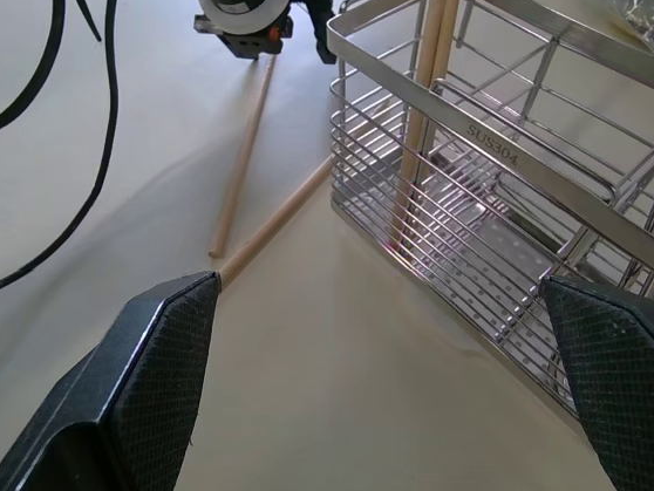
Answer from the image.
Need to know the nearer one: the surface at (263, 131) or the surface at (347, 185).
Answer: In the comparison between the surface at (263, 131) and the surface at (347, 185), the closer to the camera is the surface at (347, 185).
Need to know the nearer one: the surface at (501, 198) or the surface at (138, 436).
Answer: In the comparison between the surface at (501, 198) and the surface at (138, 436), the closer to the camera is the surface at (138, 436).
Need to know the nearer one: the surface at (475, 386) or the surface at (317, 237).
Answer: In the comparison between the surface at (475, 386) and the surface at (317, 237), the closer to the camera is the surface at (475, 386).
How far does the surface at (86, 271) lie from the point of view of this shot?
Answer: The photo places the surface at (86, 271) at a depth of 291 millimetres.
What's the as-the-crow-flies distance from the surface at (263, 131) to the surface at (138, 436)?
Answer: Measured in 3D, the distance from the surface at (263, 131) to the surface at (138, 436) is 342 millimetres.
